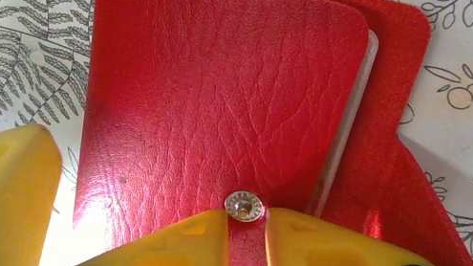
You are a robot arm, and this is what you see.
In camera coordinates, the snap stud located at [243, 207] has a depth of 0.10 m.
